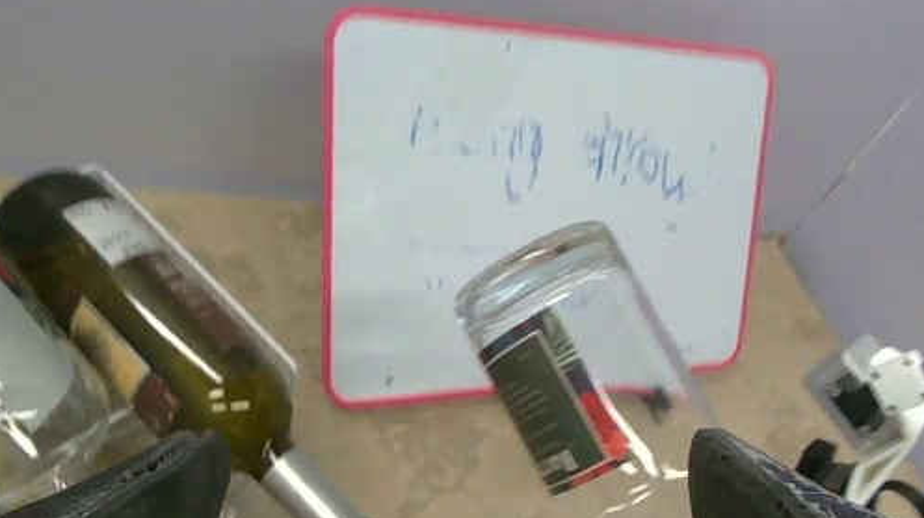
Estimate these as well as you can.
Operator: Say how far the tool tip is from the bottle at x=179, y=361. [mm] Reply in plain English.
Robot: It measures 322 mm.
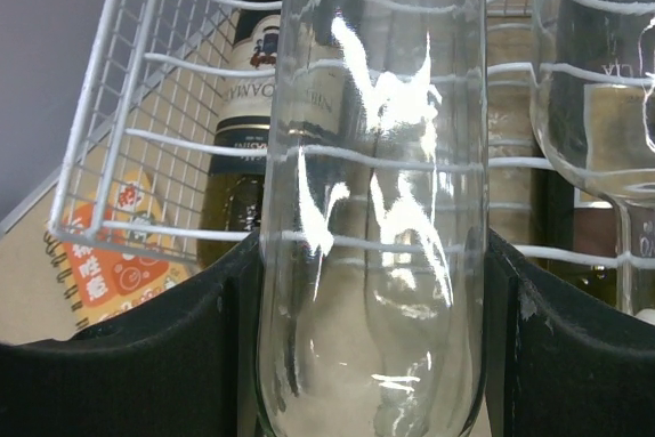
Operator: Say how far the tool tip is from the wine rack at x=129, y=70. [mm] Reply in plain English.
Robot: It measures 156 mm.
